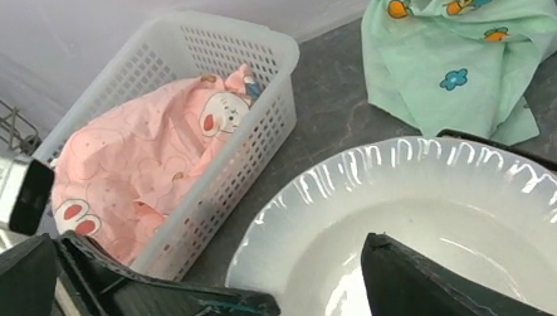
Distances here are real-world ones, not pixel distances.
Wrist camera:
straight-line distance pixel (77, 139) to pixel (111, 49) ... 7 in.
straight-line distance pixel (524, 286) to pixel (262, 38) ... 15 in.
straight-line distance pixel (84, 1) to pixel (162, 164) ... 9 in.
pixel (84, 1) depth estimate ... 26 in.
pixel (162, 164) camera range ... 24 in.
